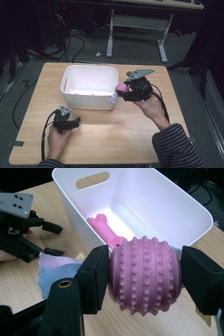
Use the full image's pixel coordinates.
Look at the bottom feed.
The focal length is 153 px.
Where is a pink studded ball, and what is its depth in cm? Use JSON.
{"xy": [145, 274], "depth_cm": 8.9}
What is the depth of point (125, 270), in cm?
9.1
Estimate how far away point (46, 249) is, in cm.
29.9
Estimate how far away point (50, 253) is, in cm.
30.1
